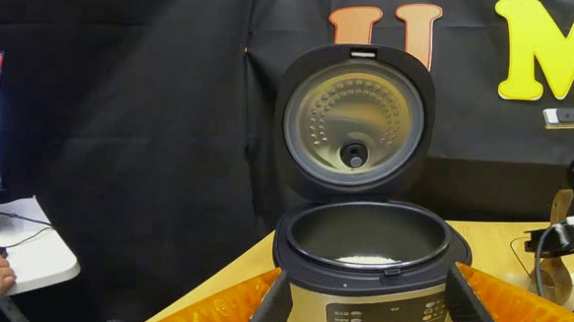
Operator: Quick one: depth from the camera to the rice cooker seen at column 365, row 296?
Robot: approx. 235 millimetres
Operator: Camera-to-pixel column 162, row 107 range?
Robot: approx. 835 millimetres
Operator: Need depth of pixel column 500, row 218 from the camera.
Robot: approx. 639 millimetres
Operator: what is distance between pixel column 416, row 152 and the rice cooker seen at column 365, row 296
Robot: approx. 264 millimetres
